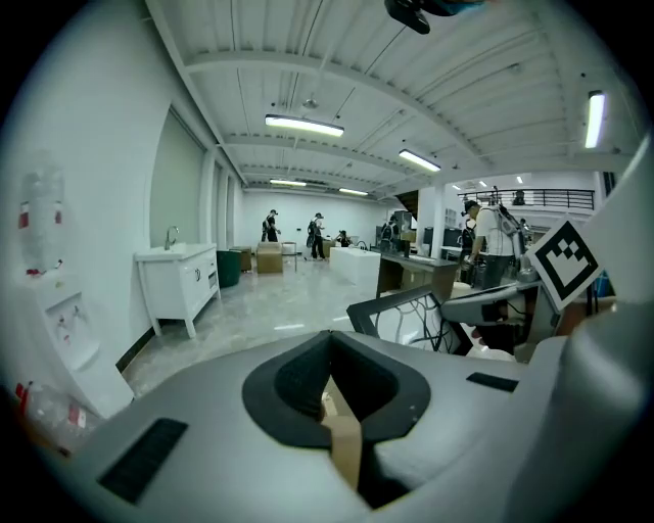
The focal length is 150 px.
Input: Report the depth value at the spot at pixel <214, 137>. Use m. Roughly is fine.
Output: 2.12 m.
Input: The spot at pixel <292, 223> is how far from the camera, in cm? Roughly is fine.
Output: 511 cm.
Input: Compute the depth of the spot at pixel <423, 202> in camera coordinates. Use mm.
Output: 4618 mm.
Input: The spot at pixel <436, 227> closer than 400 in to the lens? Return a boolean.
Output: True
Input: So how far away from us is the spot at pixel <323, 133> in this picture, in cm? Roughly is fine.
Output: 253 cm.
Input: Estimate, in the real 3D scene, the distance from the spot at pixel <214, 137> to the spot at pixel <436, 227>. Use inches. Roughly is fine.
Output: 235 in.
